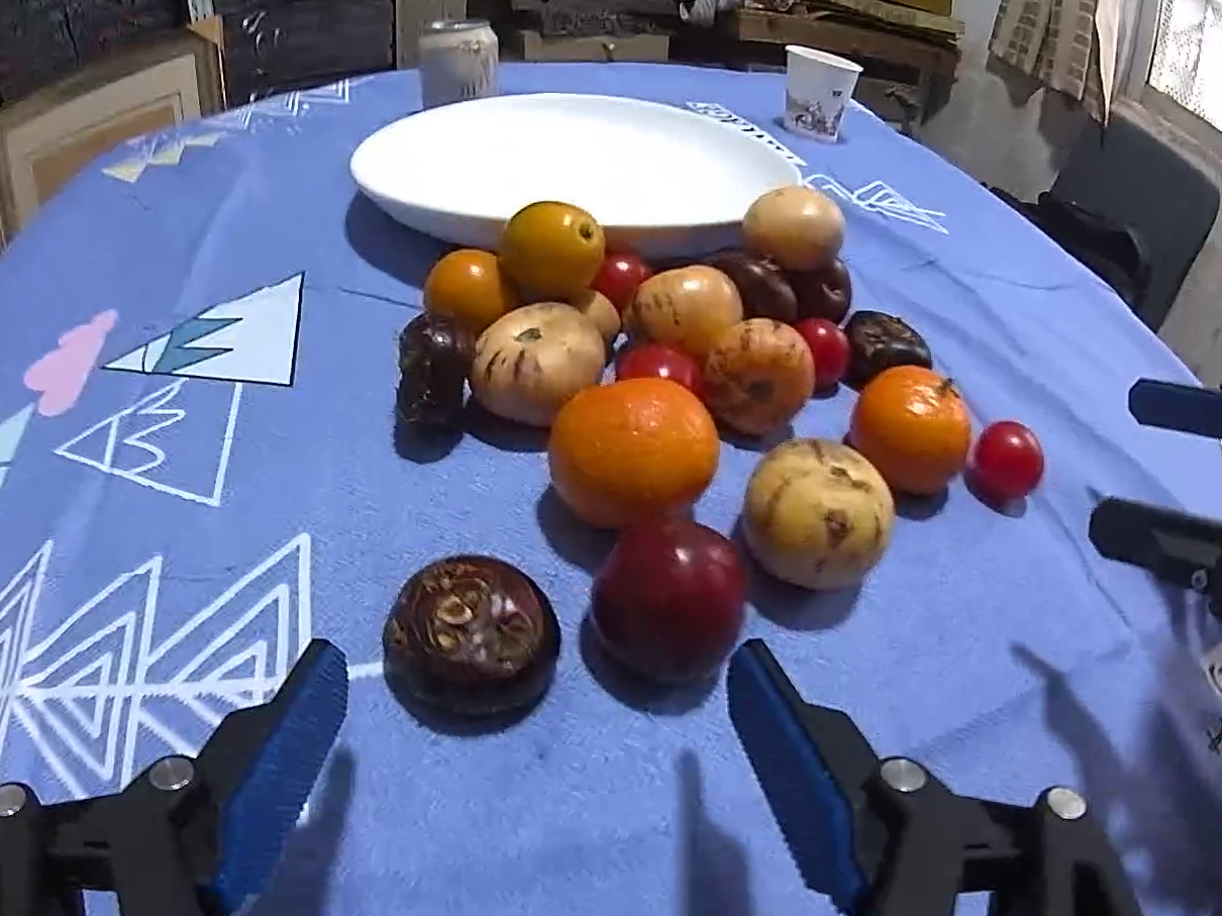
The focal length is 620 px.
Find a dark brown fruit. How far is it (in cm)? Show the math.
Location: (473, 635)
Edges: (390, 615), (556, 659)
Apparent size = √((556 - 390)² + (659 - 615)²) = 172 px
Real size ≈ 4.2 cm
Distance = focal length · real size / apparent size = 620 · 4.2 / 172 = 15.1 cm
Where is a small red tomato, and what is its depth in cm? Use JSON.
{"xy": [1006, 462], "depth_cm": 18.1}
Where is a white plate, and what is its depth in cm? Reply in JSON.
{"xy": [670, 179], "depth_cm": 35.5}
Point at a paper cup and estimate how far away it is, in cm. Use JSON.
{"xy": [821, 79], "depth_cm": 42.0}
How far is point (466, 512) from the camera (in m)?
0.191
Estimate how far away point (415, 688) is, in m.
0.142
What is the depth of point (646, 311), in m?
0.212
